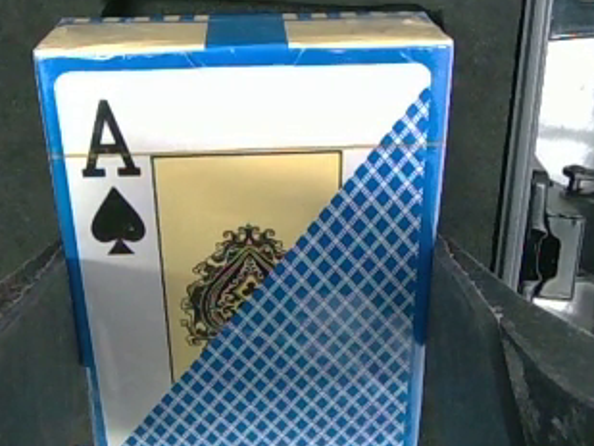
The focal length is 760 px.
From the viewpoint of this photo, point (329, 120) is 121 mm away.
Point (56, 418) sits 120 mm from the camera.
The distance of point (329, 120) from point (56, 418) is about 63 mm.
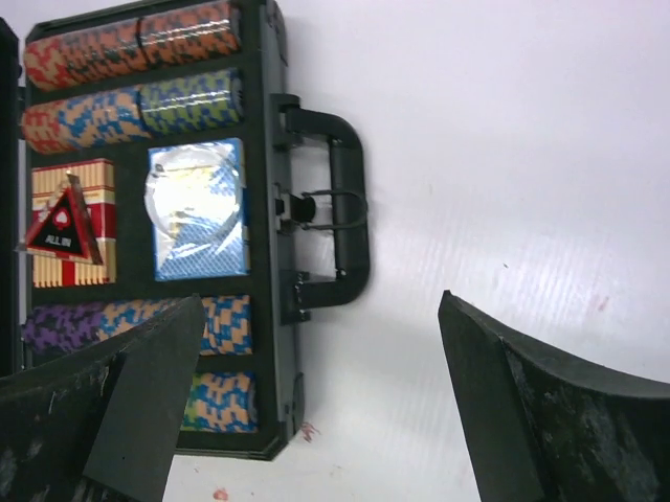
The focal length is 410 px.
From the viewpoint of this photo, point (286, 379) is 276 mm away.
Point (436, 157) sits 302 mm from the camera.
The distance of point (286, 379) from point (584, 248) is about 221 mm.
